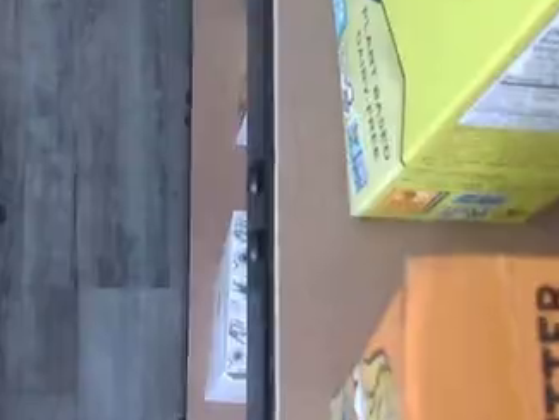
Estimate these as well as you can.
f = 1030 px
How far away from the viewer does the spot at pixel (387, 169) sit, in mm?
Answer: 243 millimeters
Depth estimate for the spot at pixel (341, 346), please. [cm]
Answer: 26.5 centimeters
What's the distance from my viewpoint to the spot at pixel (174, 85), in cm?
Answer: 104.9 centimeters
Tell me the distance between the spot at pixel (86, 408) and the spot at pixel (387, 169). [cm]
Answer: 75.7 centimeters
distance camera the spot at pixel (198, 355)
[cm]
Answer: 90.3 centimeters
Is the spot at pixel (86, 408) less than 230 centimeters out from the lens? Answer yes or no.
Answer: yes
